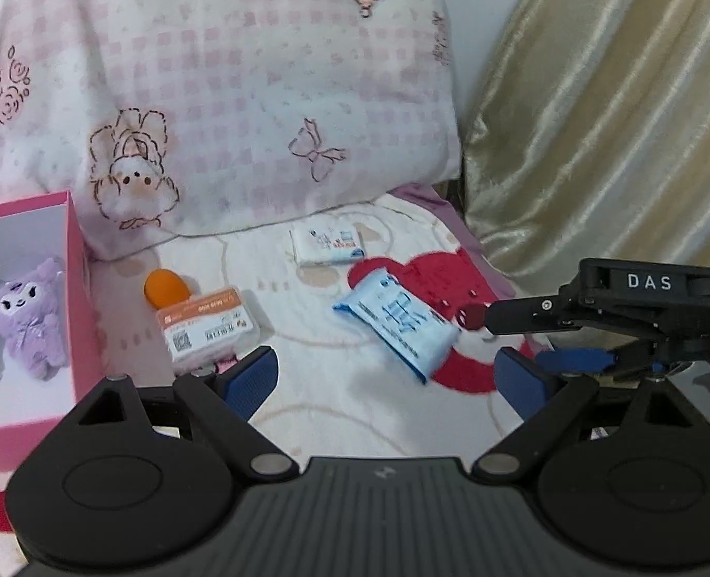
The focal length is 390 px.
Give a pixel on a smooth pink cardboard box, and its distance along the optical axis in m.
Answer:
[79,294], 0.265 m

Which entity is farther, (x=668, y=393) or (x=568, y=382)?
(x=568, y=382)

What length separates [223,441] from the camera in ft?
0.23

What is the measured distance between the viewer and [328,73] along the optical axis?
0.40 meters

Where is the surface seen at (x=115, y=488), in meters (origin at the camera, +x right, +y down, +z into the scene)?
(-0.040, 0.034, 0.049)

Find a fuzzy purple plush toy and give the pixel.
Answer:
(27, 320)

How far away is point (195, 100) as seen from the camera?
34.3 cm

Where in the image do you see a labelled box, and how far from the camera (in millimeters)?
[207, 330], 330 millimeters

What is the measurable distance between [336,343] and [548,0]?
78.9 centimetres

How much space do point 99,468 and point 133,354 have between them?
1.038 feet

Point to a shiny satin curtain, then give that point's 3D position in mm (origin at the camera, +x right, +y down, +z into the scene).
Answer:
[638,96], at (518, -345, 506)

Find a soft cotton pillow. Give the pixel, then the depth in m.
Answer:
[222, 96], 0.356 m

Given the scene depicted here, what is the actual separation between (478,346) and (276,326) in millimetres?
230

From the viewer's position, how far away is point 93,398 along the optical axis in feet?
0.26

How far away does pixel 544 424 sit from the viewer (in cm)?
7.1

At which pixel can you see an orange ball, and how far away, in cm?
(165,289), 33.7 cm

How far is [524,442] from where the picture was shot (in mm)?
65

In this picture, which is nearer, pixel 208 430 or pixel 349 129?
pixel 208 430

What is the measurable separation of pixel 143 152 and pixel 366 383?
1.062 feet

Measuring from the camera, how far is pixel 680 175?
1.506 ft

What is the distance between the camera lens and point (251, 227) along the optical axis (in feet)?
1.45

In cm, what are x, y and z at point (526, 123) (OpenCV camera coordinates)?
(36.7, -35.2, 72.2)

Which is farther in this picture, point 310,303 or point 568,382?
point 310,303
